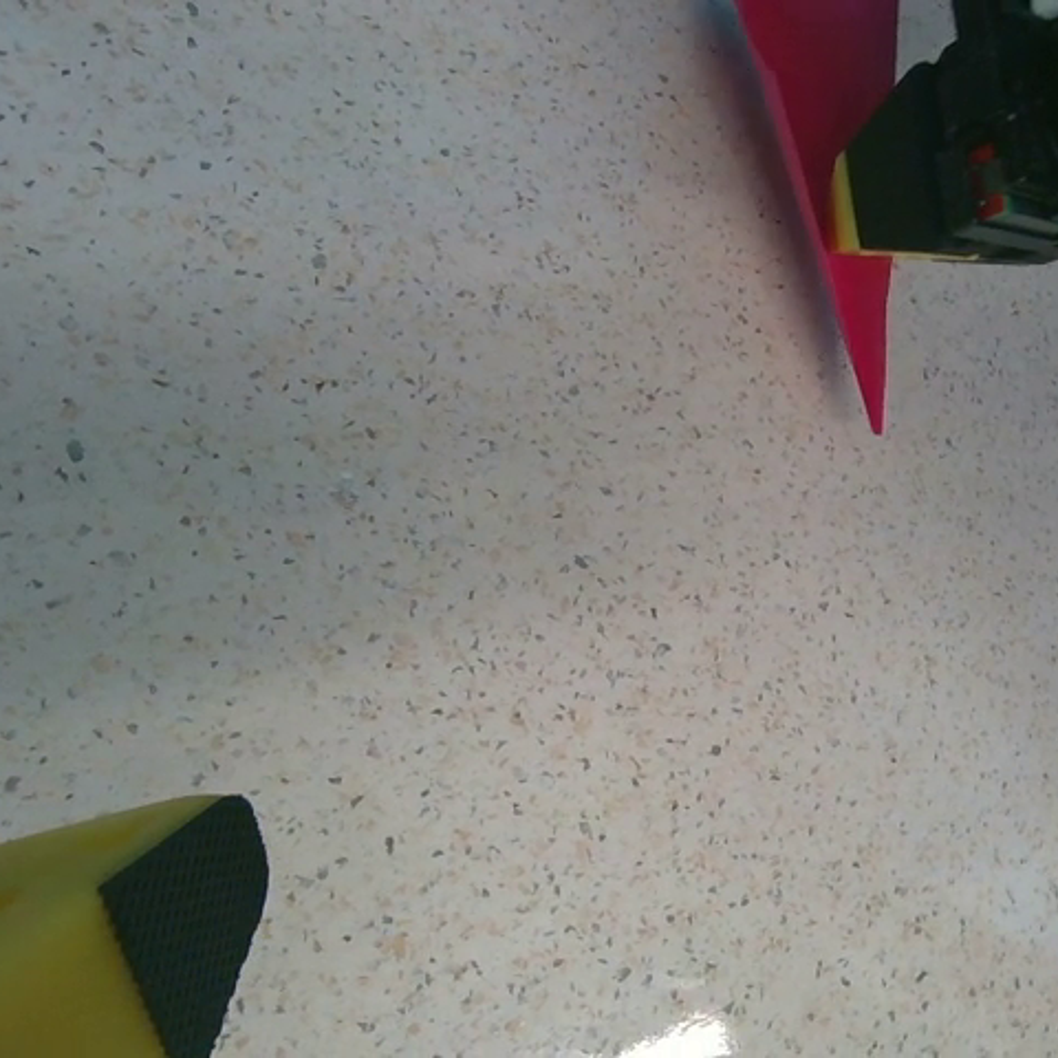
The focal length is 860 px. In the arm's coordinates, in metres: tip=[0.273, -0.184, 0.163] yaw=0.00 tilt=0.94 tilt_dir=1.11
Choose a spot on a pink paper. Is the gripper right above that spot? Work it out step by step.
Pink paper: pixel (823, 54)
Where the gripper would land: (359, 829)
Gap right in the image ≈ 0.135 m
Gap up in the image ≈ 0.292 m
Image right, in the arm's axes = (cos(yaw), sin(yaw)) = (cos(0.00), sin(0.00)) = (1.000, 0.000)
Image up, in the arm's axes = (-sin(yaw), cos(yaw)) = (0.000, 1.000)
Move = gap right × image right + gap up × image up = 0.135 × (1.000, 0.000) + 0.292 × (0.000, 1.000) = (0.135, 0.292) m
Target = tip + move = (0.273, -0.184) + (0.135, 0.292) = (0.408, 0.108) m
Distance to move = √(0.135² + 0.292²) = 0.322 m
Lined up (within 0.02 m)? 0.322 ≥ 0.02, so no
